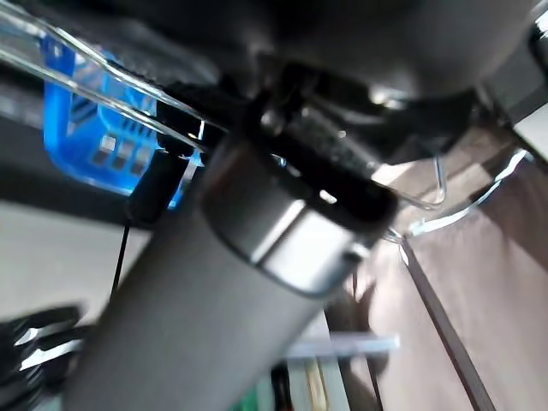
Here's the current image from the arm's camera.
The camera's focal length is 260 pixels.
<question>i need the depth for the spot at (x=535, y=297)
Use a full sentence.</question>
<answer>Measured from the camera, the spot at (x=535, y=297) is 0.631m away.</answer>
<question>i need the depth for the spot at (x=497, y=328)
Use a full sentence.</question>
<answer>Measured from the camera, the spot at (x=497, y=328) is 0.678m away.</answer>
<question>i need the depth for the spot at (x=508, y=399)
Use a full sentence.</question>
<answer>Measured from the camera, the spot at (x=508, y=399) is 0.627m away.</answer>
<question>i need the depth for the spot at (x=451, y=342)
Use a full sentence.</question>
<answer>Measured from the camera, the spot at (x=451, y=342) is 0.749m away.</answer>
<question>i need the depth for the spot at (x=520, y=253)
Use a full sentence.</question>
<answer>Measured from the camera, the spot at (x=520, y=253) is 0.673m away.</answer>
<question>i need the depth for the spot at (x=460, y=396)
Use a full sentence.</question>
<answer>Measured from the camera, the spot at (x=460, y=396) is 0.708m away.</answer>
